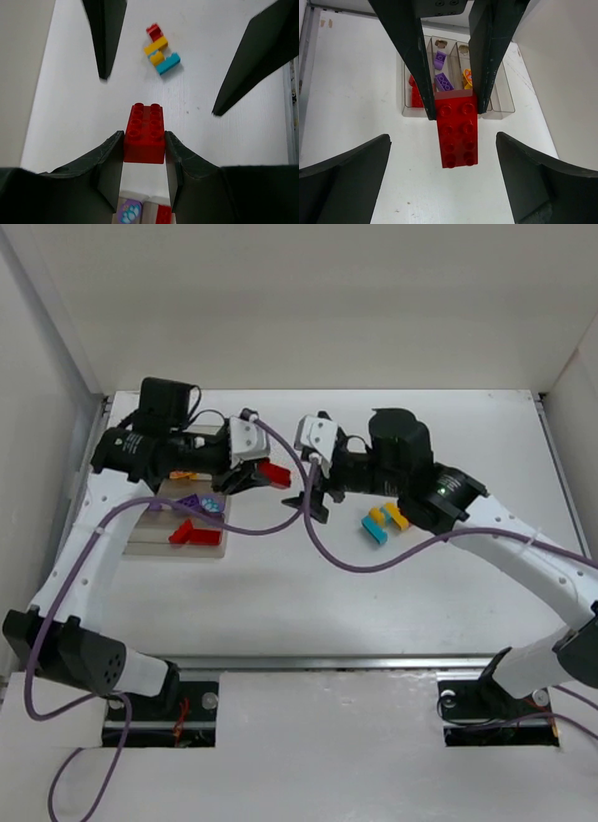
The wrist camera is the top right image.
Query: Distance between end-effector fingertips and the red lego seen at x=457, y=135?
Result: ~0.5 in
